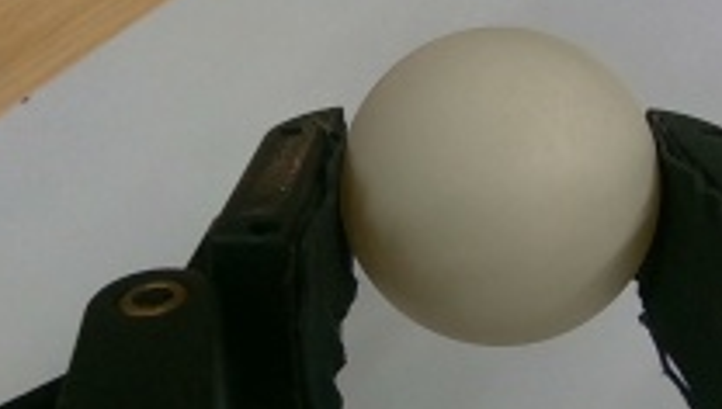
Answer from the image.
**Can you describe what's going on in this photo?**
Two dark gripper jaws with ragged inner edges are holding a smooth, off-white ball between them. Behind it is a plain pale surface, with a bit of light brown wood-like surface showing in the top left corner.

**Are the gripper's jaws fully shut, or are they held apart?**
The jaws are held apart, closed around something between them.

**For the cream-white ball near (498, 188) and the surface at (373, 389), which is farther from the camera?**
The surface at (373, 389).

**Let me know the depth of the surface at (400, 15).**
27.3 cm.

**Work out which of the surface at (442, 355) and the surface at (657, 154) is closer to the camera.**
The surface at (657, 154).

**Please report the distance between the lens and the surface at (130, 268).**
24.6 cm.

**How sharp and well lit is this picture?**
Slightly soft and rather dim.

